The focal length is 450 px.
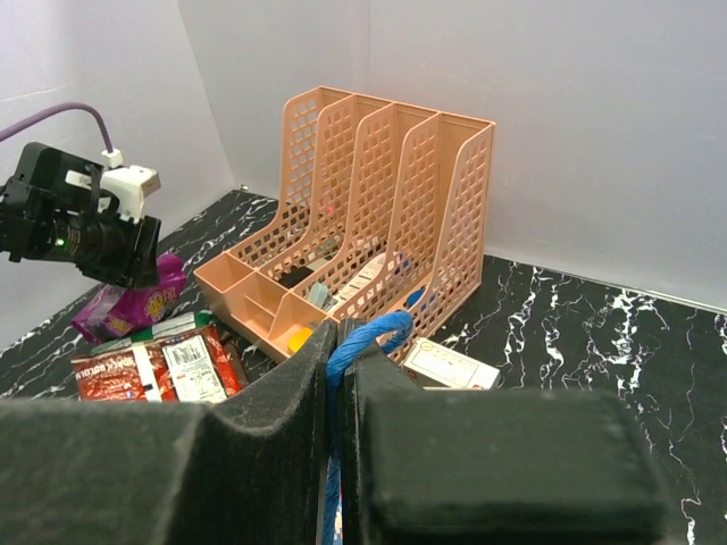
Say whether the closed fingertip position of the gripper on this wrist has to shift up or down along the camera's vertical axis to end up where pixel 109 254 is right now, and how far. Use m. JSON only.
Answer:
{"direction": "up", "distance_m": 0.043}

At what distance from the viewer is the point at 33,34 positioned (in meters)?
0.672

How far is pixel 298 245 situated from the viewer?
0.715 metres

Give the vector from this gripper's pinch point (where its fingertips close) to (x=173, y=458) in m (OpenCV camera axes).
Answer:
(-0.007, -0.002, -0.114)

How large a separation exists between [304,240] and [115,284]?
28.0cm

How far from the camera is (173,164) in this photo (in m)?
0.935

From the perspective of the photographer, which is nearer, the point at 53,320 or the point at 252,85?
the point at 53,320

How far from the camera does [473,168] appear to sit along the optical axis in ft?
1.842

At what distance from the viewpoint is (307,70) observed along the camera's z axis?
2.623ft

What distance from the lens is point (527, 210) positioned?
73.1cm

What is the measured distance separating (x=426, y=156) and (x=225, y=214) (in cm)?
53.8

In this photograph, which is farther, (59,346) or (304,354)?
(59,346)

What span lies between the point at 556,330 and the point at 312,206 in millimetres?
413

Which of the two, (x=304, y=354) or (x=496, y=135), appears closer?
(x=304, y=354)

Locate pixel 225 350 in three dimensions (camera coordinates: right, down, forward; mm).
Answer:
(-197, 104, 632)

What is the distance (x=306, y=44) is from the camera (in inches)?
30.34

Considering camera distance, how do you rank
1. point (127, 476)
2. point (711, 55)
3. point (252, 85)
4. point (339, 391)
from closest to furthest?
point (127, 476) → point (339, 391) → point (711, 55) → point (252, 85)

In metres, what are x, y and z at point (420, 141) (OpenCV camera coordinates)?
(0.075, -0.180, 0.591)

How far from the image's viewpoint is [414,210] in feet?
2.108

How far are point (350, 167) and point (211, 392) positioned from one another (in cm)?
41.3

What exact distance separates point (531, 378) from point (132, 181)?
55.7 cm

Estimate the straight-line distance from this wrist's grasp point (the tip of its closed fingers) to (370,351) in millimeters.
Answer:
39

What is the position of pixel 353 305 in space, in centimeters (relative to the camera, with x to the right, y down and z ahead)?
(-1.4, 4.0, 61.6)

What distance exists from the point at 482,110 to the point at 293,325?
0.431 meters

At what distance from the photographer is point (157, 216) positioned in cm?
94.0

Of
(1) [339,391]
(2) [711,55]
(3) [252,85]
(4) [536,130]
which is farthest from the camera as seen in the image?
(3) [252,85]

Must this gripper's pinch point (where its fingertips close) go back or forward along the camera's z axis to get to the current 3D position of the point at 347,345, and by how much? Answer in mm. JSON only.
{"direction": "back", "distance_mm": 37}
